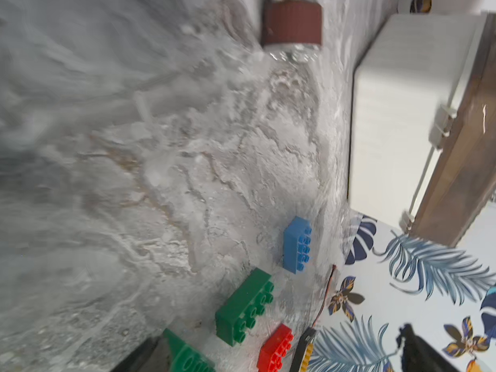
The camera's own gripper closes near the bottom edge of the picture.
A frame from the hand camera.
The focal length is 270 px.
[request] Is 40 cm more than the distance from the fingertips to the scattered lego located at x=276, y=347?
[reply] yep
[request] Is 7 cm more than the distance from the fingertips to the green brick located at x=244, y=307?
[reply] nope
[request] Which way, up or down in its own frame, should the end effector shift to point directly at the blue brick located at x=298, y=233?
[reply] down
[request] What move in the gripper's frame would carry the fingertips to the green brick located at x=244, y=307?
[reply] left: 3.7 cm, down: 10.5 cm, forward: 11.7 cm
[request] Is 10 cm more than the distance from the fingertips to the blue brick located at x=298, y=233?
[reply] nope
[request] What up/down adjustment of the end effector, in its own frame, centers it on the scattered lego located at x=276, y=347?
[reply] down: 26.1 cm
